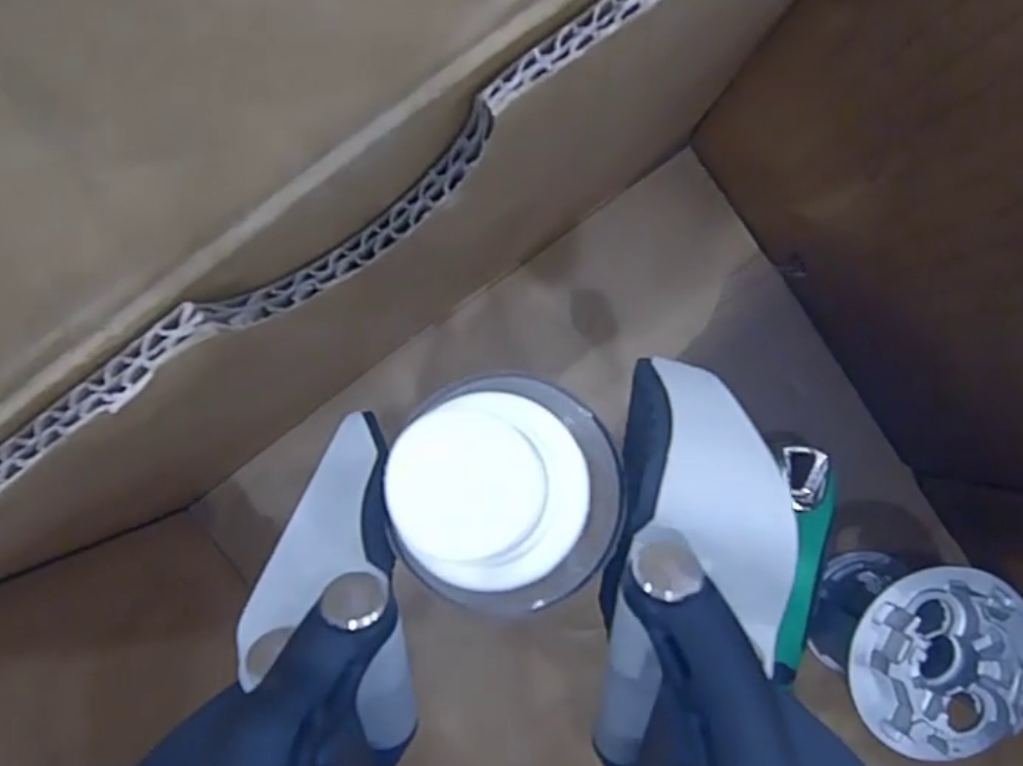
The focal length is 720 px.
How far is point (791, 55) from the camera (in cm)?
17.4
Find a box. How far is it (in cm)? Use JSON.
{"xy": [873, 118], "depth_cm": 16.6}
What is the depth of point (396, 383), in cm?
24.6
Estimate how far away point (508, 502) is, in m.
0.094
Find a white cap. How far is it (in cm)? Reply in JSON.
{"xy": [486, 481], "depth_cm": 9.5}
